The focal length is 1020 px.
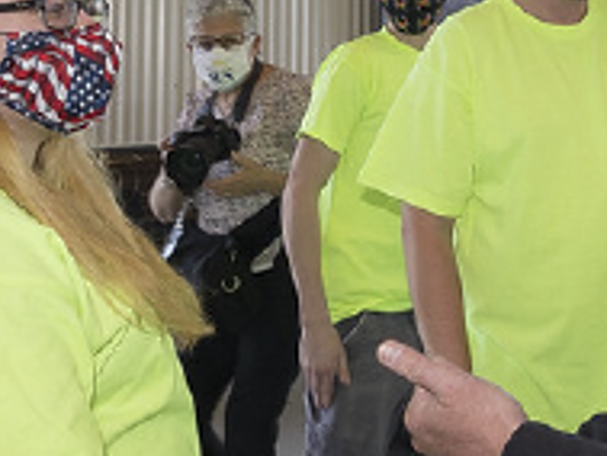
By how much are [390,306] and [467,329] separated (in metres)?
0.58

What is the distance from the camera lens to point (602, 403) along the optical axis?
6.63 ft

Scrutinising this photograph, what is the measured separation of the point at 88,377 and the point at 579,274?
3.82 ft

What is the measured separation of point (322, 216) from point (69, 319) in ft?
6.03

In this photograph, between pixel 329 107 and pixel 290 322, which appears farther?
pixel 290 322

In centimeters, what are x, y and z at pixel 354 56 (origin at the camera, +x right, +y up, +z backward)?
(15, 48, -285)

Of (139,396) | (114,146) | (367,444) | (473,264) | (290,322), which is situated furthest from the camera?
(114,146)

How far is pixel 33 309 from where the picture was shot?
1044 mm

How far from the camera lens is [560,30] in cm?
210

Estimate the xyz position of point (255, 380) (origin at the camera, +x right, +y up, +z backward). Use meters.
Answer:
(-0.15, -0.50, -3.53)

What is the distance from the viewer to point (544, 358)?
202 cm

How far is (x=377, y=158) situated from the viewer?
214 centimetres

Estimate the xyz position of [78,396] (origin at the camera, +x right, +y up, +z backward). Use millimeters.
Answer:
(-210, -159, -1049)

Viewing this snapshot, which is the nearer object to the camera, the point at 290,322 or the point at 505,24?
the point at 505,24

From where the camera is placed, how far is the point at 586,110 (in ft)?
6.63

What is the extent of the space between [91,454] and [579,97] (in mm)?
1335

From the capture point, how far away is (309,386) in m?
2.64

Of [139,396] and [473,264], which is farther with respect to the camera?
[473,264]

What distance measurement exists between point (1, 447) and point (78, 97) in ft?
1.72

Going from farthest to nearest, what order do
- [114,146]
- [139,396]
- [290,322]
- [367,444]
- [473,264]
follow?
[114,146], [290,322], [367,444], [473,264], [139,396]

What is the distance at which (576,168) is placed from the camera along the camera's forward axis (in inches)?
78.6

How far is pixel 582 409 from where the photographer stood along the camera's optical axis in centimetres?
201

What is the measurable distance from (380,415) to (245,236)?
1205 mm
